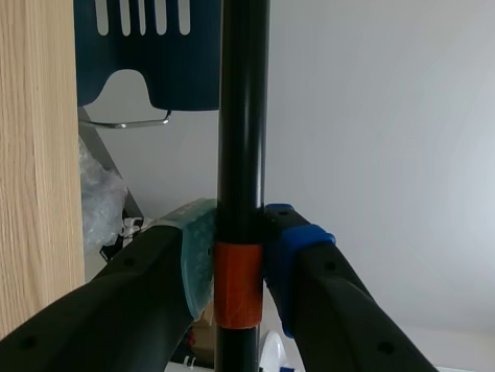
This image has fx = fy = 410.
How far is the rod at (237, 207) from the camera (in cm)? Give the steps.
Physical span: about 1.2 cm
Edge pixels: (217, 207), (260, 208)
Apparent span = sqrt((260 - 217)^2 + (208 - 207)^2) = 43 px
Distance from the camera = focal length * physical span / apparent span = 410 * 1.2 / 43 = 11.4 cm
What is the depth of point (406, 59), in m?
1.075
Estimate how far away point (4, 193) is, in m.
0.401
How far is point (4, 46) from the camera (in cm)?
38.7
